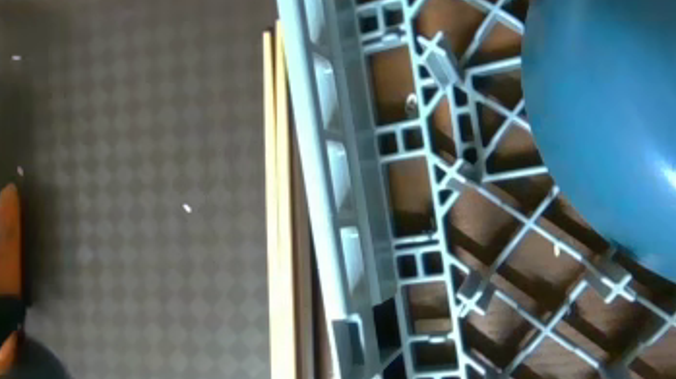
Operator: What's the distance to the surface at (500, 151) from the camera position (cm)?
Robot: 33.7
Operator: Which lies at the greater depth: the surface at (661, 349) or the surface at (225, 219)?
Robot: surface at (225, 219)
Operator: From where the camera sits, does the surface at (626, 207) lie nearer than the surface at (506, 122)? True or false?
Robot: true
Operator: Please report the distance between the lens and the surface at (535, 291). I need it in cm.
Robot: 33.5
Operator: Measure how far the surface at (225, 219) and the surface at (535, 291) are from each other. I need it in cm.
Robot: 18.1
